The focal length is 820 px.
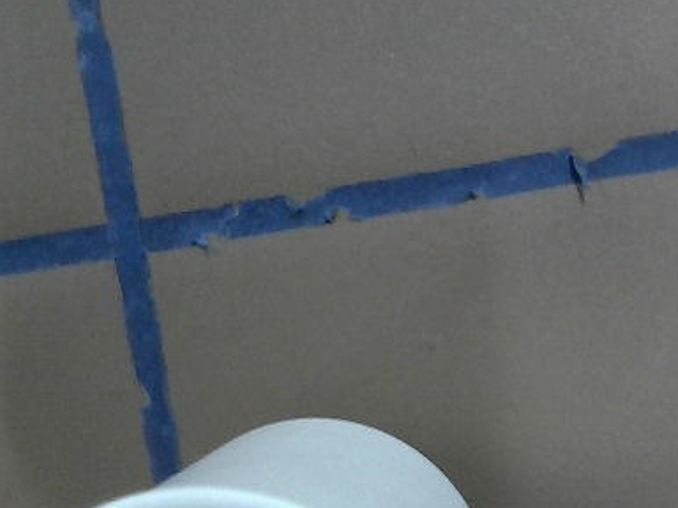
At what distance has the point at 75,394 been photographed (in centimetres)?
23.9

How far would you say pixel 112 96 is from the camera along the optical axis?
0.769 feet

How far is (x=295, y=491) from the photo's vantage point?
160 millimetres

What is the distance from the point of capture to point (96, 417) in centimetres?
23.8

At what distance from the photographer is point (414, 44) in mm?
219

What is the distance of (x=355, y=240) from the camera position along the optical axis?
22.4 cm

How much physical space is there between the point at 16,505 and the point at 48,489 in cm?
1.1

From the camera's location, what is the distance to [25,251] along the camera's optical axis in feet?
0.787

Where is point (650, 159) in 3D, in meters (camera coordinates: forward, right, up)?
(0.209, 0.082, 0.025)

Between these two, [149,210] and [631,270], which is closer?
[631,270]

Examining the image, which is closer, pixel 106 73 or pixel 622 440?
pixel 622 440

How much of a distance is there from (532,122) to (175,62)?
0.099 metres

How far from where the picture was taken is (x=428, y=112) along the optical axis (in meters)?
0.219

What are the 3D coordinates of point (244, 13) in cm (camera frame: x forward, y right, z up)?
(22.7, -2.5, 6.6)

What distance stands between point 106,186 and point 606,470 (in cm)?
15.8

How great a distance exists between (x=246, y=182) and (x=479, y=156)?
0.064 m

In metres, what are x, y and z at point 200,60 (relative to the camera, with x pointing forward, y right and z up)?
(0.229, -0.038, 0.053)

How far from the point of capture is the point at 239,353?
9.06 inches

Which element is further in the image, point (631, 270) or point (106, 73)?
point (106, 73)

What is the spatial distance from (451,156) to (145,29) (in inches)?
3.60

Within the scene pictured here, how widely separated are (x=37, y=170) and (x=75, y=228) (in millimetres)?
20
